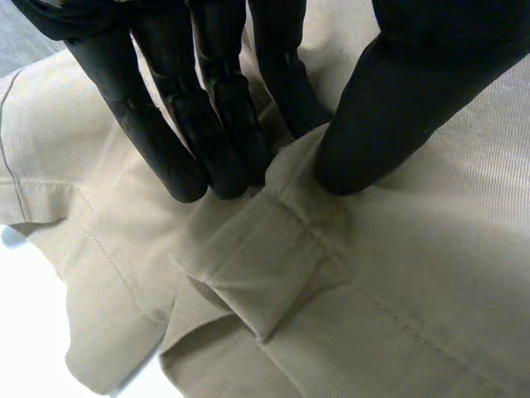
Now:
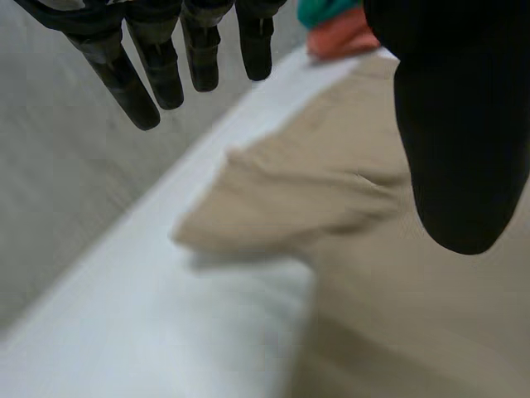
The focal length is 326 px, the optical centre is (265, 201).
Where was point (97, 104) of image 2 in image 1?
out of view
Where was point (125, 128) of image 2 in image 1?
out of view
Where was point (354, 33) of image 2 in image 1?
out of view
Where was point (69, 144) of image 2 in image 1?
out of view
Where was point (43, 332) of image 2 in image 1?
out of view
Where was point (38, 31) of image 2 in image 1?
out of view
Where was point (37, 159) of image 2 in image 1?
out of view
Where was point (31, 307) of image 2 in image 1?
out of view
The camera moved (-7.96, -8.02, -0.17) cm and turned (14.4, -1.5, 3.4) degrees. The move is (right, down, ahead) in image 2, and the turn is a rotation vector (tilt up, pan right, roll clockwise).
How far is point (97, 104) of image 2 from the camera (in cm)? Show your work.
In image 1: out of view, so can't triangulate
Depth by eye ≈ 62.9 cm
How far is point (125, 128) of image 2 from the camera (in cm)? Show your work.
In image 1: out of view, so can't triangulate
Depth by eye ≈ 66.8 cm
